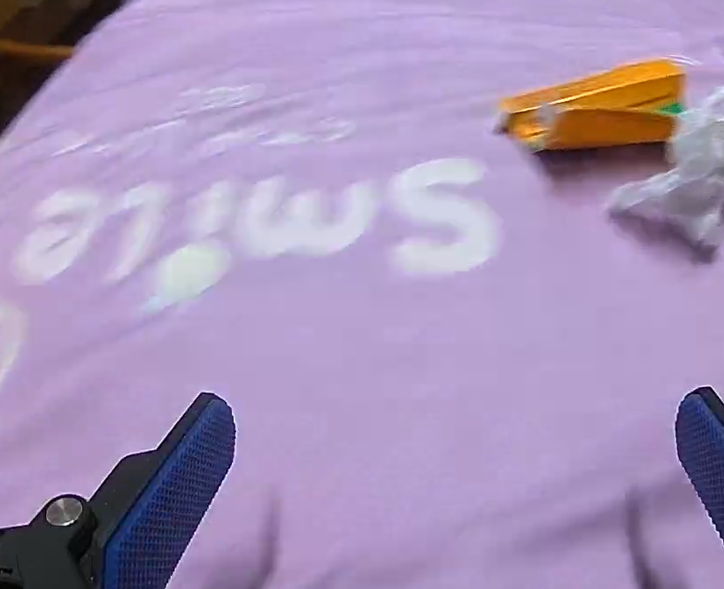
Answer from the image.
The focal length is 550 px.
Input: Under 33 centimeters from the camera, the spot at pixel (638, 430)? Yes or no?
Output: Yes
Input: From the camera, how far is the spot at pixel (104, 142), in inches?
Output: 11.9
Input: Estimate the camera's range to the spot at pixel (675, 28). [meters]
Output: 0.342
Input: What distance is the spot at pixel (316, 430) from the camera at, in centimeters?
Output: 17.7
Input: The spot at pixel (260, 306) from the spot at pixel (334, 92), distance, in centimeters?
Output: 15.7
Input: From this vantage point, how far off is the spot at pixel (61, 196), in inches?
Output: 10.8
